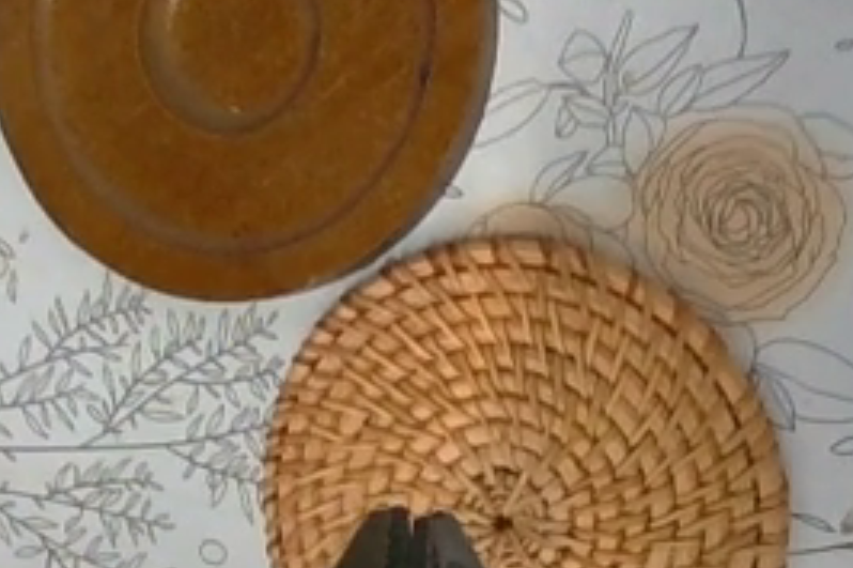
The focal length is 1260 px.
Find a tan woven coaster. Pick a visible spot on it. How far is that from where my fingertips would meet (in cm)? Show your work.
Where the fingertips would meet: at (412, 537), depth ≈ 14.9 cm
Tan woven coaster: at (511, 383), depth ≈ 24.7 cm
Ahead = object depth − fingertip depth = 24.7 − 14.9 = 9.8 cm
Right of the fingertips ≈ 1.9 cm
Down from the fingertips ≈ -1.8 cm
Total distance = √(ahead² + right² + down²) = √(9.8² + 1.9² + (-1.8)²) = 10.1 cm
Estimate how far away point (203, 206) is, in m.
0.258
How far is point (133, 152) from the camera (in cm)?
26.1
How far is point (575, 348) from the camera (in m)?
0.242
